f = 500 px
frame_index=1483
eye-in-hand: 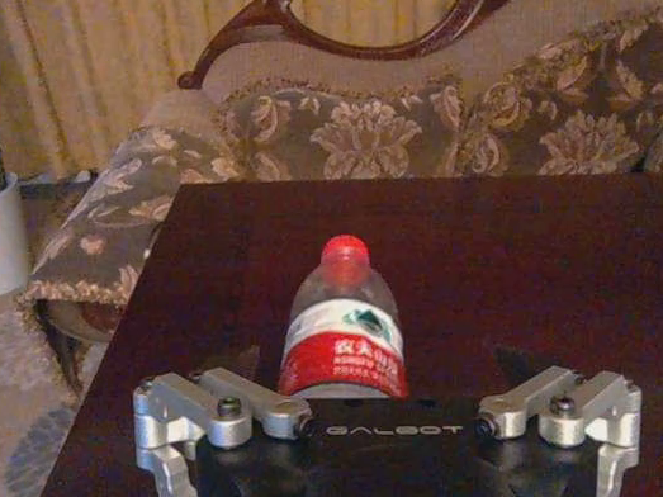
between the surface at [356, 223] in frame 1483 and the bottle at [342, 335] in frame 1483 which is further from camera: The surface at [356, 223] in frame 1483.
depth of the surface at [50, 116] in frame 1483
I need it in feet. Approx. 6.9 feet.
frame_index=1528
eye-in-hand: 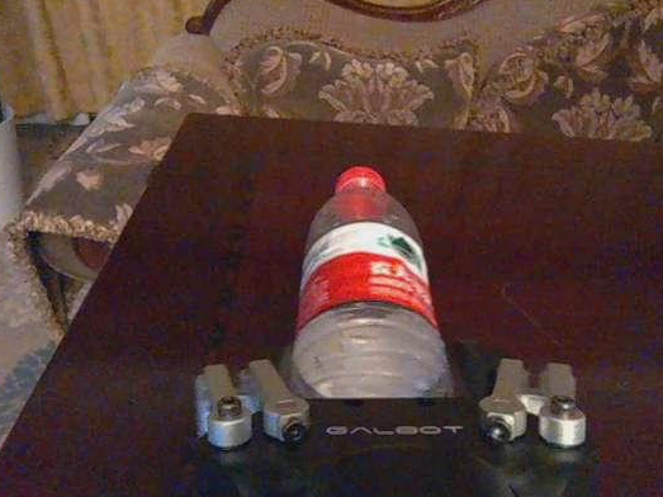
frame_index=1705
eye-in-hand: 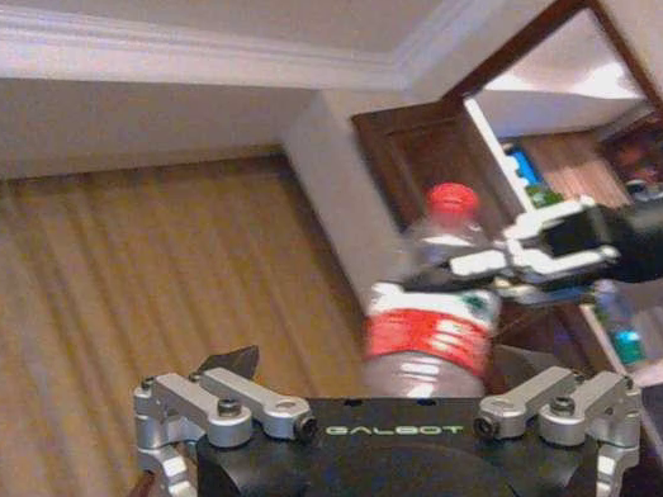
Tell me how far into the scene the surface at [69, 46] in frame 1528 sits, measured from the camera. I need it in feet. Approx. 6.7 feet.
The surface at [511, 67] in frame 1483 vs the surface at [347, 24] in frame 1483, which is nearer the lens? The surface at [511, 67] in frame 1483.
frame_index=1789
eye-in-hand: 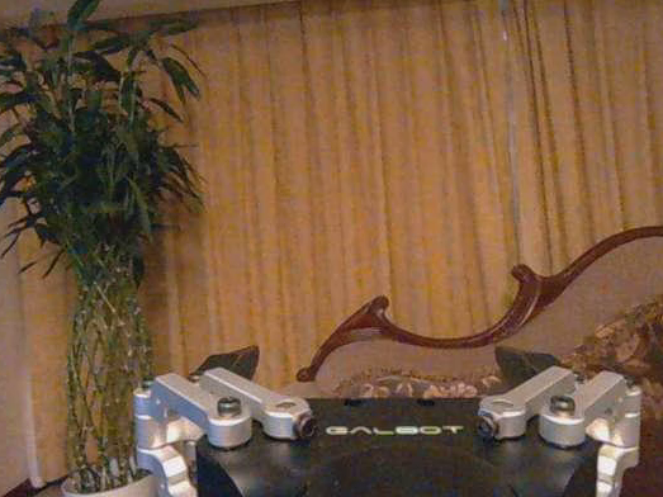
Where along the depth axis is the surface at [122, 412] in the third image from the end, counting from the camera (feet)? Approx. 0.8 feet.
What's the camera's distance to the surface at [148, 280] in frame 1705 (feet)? Approx. 7.2 feet.
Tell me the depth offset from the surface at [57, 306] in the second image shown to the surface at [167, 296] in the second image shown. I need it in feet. Approx. -2.2 feet.
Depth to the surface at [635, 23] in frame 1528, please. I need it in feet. Approx. 4.2 feet.
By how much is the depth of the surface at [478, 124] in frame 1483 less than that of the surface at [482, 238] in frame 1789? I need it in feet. 3.2 feet.
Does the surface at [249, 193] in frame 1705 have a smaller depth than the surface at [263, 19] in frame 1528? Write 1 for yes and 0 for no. 0
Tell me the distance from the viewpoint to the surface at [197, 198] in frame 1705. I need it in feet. Approx. 8.3 feet.
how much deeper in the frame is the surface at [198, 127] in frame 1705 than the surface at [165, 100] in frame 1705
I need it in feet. Approx. 1.0 feet.
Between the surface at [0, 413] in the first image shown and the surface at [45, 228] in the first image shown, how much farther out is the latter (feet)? Approx. 2.4 feet.
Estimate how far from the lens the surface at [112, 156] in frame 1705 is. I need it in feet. Approx. 7.1 feet.
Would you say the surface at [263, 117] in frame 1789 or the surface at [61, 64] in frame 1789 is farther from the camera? The surface at [263, 117] in frame 1789.
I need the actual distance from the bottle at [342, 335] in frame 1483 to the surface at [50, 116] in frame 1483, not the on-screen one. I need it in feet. Approx. 7.5 feet.
